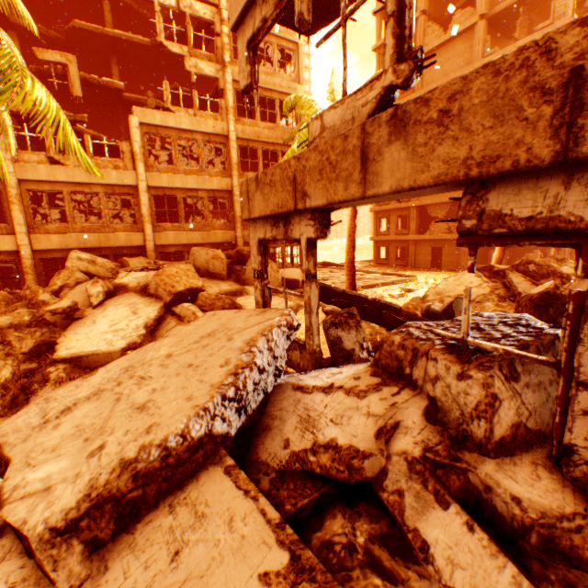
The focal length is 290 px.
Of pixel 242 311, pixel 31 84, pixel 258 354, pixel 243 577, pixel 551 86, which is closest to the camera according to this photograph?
pixel 551 86

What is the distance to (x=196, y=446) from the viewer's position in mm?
2227

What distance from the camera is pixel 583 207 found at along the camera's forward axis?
1.60 metres

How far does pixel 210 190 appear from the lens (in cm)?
1692

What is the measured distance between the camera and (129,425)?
243 centimetres

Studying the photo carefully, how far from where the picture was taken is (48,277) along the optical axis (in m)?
19.5

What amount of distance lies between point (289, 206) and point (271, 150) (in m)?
16.7

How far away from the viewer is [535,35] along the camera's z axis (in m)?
18.7

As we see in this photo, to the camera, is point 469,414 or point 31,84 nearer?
point 469,414

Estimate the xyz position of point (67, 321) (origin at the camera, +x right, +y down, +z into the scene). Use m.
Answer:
(-7.26, 0.87, 9.42)

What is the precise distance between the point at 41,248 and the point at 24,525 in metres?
15.4

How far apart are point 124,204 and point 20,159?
861cm

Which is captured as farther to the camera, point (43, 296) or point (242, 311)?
point (43, 296)

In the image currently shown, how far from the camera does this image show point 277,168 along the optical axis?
4.10 metres

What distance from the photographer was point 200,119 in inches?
630

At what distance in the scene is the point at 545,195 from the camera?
68.1 inches

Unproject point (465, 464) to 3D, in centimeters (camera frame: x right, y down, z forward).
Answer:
(119, 119, 204)

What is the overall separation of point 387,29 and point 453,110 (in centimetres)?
113

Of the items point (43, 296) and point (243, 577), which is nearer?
point (243, 577)

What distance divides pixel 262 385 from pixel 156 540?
4.70 ft

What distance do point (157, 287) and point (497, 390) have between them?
10.6 meters

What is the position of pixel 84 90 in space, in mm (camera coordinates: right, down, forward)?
(-12641, -12308, 17781)

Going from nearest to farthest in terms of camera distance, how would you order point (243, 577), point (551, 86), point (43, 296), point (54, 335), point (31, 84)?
point (551, 86)
point (243, 577)
point (31, 84)
point (54, 335)
point (43, 296)
